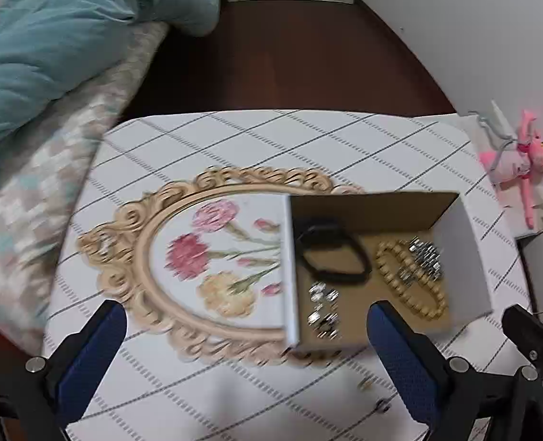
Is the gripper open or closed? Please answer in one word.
Open

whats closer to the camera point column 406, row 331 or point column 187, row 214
point column 406, row 331

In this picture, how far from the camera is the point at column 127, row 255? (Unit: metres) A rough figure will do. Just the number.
0.28

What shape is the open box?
The box is rectangular.

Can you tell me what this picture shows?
An open box holding a dark band and some beaded jewellery sits on a white, flower-patterned surface, with dark gripper fingers at the bottom of the view.

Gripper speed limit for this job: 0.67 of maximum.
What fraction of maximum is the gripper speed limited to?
0.67 of maximum

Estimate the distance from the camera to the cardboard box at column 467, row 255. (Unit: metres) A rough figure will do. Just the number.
0.23

